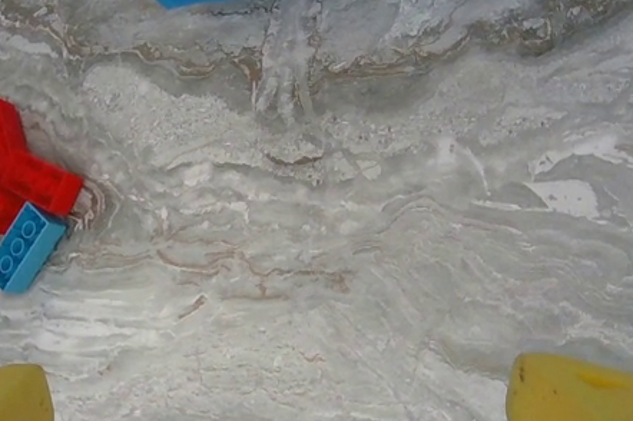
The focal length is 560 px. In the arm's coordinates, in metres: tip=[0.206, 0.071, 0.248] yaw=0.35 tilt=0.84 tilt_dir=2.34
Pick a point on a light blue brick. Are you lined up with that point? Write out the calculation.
Light blue brick: at (25, 245)
Going straight down, the gripper lands at: (463, 359)
Error right in the image: about -0.306 m
Error up in the image: about 0.087 m
Image right, in the arm's axes = (cos(yaw), sin(yaw)) = (cos(0.35), sin(0.35)) = (0.939, 0.343)
Image up, in the arm's axes = (-sin(yaw), cos(yaw)) = (-0.343, 0.939)
Move = error right * image right + error up * image up = -0.306 * (0.939, 0.343) + 0.087 * (-0.343, 0.939) = (-0.317, -0.023) m
Target = tip + move = (0.206, 0.071) + (-0.317, -0.023) = (-0.111, 0.048) m
Length of the move = sqrt((-0.317)^2 + (-0.023)^2) = 0.318 m
Lined up (within 0.02 m)? 0.318 >= 0.02, so no
